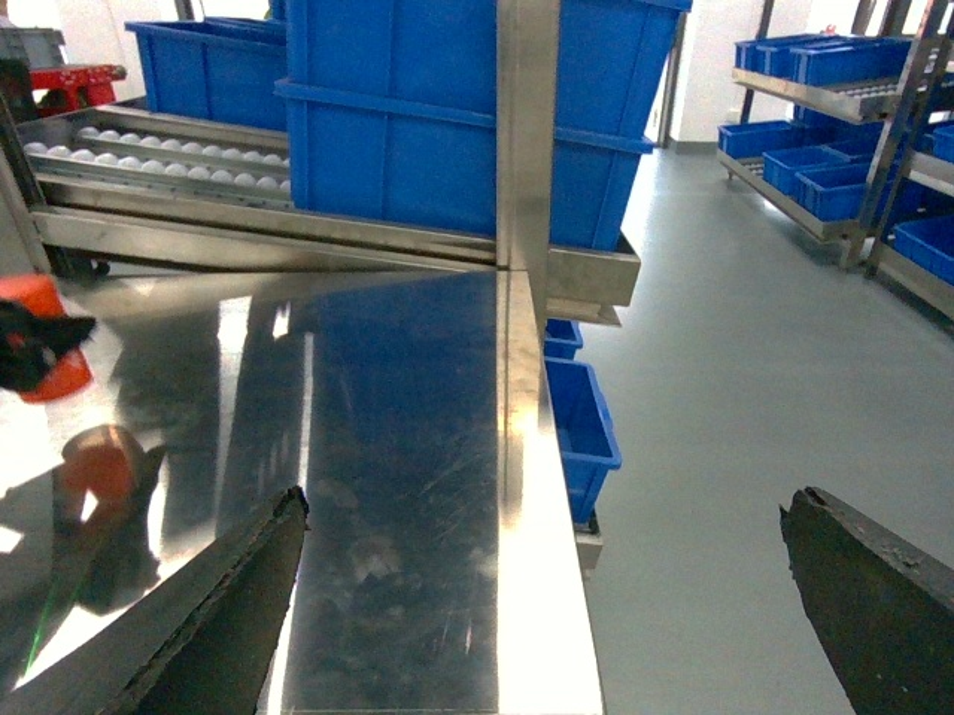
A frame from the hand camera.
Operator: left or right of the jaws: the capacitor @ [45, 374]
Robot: Confirmed: left.
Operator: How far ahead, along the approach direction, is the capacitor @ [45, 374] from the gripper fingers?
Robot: 26.1 cm along the approach axis.
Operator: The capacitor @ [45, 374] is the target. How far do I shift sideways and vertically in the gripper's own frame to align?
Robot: Move the gripper 30.9 cm left and 13.0 cm down.
